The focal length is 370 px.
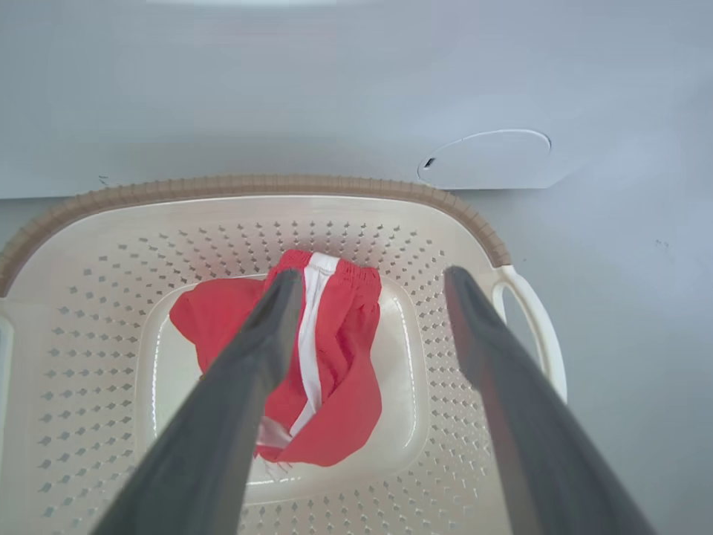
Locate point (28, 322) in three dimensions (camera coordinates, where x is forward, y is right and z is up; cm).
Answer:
(21.1, -18.5, -3.1)

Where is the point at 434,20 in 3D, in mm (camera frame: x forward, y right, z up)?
(168, 37, 120)

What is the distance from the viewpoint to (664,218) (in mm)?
433

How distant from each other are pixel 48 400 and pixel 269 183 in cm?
18.6

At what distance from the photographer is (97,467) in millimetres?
252

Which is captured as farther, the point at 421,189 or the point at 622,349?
the point at 622,349

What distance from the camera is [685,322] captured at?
400mm

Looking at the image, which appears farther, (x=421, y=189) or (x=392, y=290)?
(x=392, y=290)

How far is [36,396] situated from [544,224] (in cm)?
46.8

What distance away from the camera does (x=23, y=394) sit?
20.9 centimetres

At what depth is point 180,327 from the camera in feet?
1.040

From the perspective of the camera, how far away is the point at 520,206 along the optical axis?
41.3 cm

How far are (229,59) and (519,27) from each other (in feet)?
0.493

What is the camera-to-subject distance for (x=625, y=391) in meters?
0.374

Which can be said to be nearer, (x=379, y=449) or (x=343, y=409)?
(x=343, y=409)

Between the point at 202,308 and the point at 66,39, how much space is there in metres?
0.196

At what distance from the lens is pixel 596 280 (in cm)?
40.2

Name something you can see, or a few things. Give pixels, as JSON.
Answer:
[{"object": "red garment", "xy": [347, 357]}]
